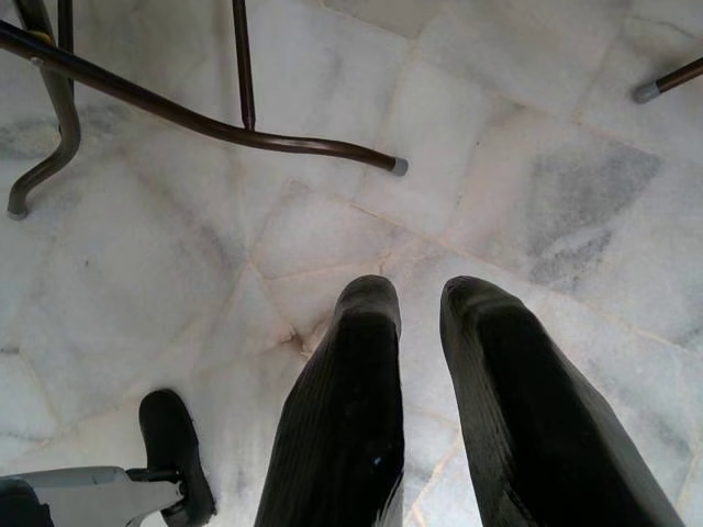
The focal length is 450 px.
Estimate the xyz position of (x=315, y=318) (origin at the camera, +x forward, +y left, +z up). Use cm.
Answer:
(67.1, 5.5, -9.3)

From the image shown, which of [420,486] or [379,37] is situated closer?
[420,486]

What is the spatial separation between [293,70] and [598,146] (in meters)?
0.505

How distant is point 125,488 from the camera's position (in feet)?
1.644

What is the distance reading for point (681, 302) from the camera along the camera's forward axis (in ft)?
2.075

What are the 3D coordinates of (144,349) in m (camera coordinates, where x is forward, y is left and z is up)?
(0.686, 0.323, -0.144)

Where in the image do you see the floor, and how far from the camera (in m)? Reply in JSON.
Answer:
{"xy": [527, 144], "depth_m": 0.694}

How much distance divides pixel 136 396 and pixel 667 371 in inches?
30.58

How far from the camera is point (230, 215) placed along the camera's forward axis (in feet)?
2.334

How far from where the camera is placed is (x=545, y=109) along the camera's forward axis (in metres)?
0.702

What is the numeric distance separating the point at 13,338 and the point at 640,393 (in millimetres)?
958

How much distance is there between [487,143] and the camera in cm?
70.0

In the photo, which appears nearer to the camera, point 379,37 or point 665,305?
point 665,305

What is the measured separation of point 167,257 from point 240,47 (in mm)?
337

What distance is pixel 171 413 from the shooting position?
643mm

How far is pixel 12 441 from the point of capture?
68.3 cm

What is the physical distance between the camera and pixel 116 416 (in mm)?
672
